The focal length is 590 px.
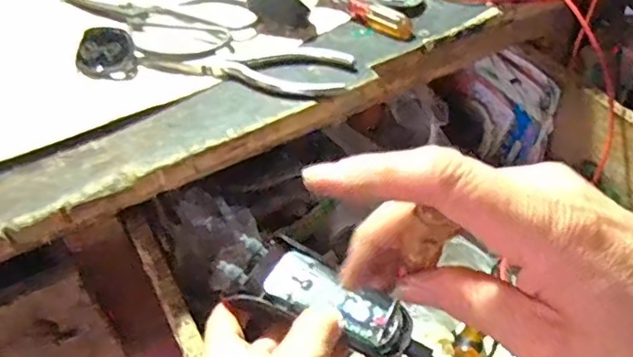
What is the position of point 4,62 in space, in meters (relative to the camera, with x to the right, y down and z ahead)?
(-0.240, -0.089, 0.452)

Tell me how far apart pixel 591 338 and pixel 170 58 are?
33.5 cm

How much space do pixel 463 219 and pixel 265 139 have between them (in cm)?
19.5

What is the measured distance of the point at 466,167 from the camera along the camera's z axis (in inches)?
8.04

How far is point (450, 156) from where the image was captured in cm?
20.8

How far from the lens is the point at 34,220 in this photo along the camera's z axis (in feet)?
1.078

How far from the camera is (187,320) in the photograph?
0.377 m

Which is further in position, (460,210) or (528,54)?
(528,54)

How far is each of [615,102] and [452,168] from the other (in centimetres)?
34.5

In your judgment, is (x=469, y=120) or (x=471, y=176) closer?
(x=471, y=176)

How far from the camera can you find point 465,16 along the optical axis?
458 millimetres

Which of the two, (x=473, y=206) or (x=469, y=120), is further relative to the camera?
(x=469, y=120)

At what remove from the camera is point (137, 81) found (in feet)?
1.375

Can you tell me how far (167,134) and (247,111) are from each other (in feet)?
0.173

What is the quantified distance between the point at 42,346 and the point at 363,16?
1.101 feet

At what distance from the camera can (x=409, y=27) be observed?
431mm

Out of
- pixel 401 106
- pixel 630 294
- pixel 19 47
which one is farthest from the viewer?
pixel 401 106

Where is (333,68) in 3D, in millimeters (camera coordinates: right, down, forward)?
(12, -77, 411)

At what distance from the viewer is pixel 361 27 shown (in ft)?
1.466

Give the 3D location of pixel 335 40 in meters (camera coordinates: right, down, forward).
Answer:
(0.014, -0.102, 0.437)

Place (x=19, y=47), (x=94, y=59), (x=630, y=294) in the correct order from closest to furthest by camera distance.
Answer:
1. (x=630, y=294)
2. (x=94, y=59)
3. (x=19, y=47)

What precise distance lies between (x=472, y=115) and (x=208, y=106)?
0.962 feet

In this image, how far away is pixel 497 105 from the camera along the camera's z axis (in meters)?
0.566
